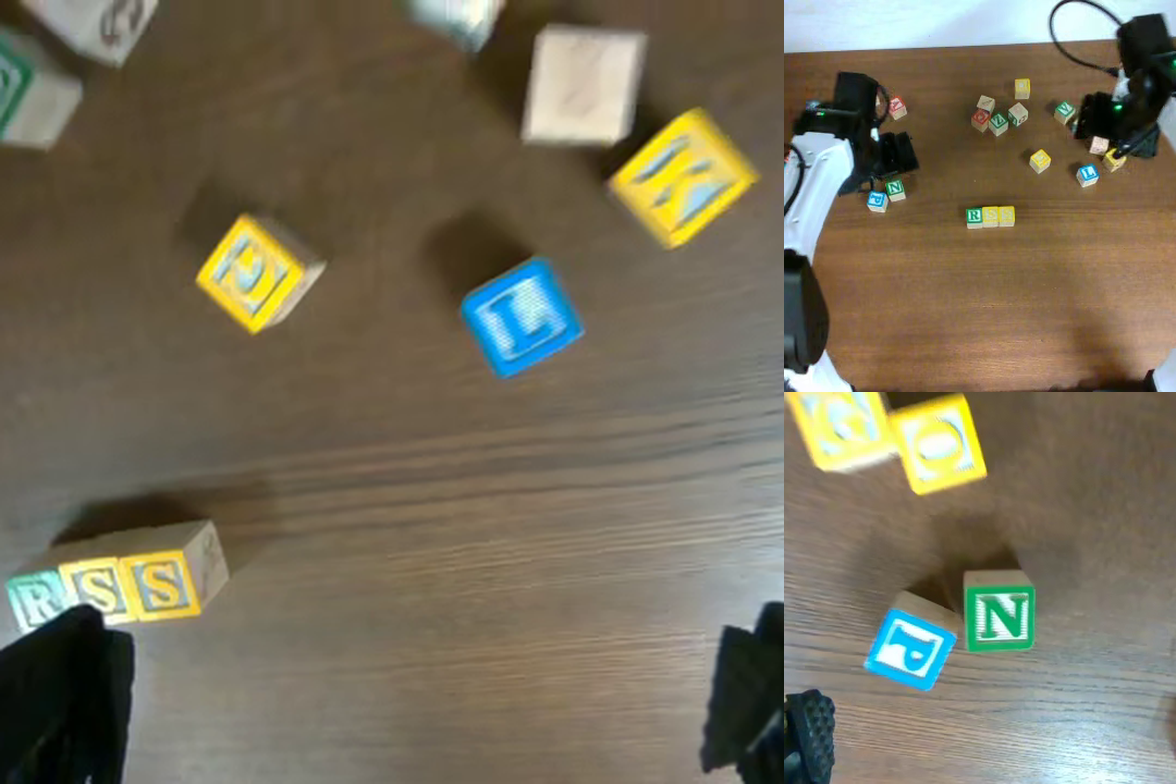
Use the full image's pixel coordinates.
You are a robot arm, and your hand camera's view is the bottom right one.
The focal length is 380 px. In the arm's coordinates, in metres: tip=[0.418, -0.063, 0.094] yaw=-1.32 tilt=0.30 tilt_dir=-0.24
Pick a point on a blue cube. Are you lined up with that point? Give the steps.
Blue cube: at (910, 651)
Spot straight below the gripper: (992, 621)
Error right in the picture ≈ -0.035 m
Error up in the picture ≈ -0.012 m
Picture right, in the arm's axes = (cos(yaw), sin(yaw)) = (cos(-1.32), sin(-1.32)) = (0.248, -0.969)
Picture up, in the arm's axes = (-sin(yaw), cos(yaw)) = (0.969, 0.248)
Move = error right × picture right + error up × picture up = -0.035 × (0.248, -0.969) + (-0.012) × (0.969, 0.248) = (-0.020, 0.031) m
Goal = tip + move = (0.418, -0.063) + (-0.020, 0.031) = (0.398, -0.032) m
Distance to move = √((-0.020)² + 0.031²) = 0.037 m
Lined up (within 0.02 m)? 0.037 ≥ 0.02, so no
